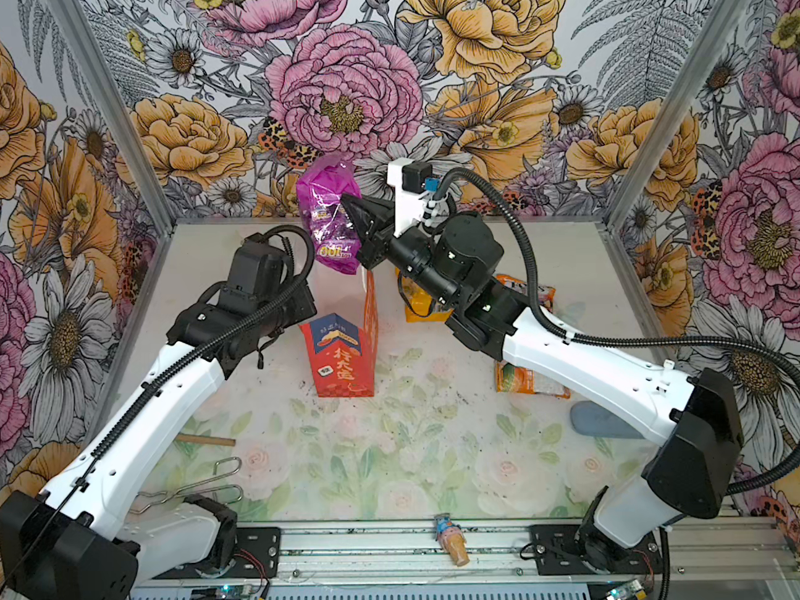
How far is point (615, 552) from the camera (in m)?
0.65
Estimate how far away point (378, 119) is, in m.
1.05
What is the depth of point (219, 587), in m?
0.73
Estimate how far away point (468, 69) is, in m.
0.97
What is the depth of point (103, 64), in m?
0.94
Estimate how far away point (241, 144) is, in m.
1.10
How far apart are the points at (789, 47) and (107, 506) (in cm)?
111.8
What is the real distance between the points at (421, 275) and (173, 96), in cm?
74.1
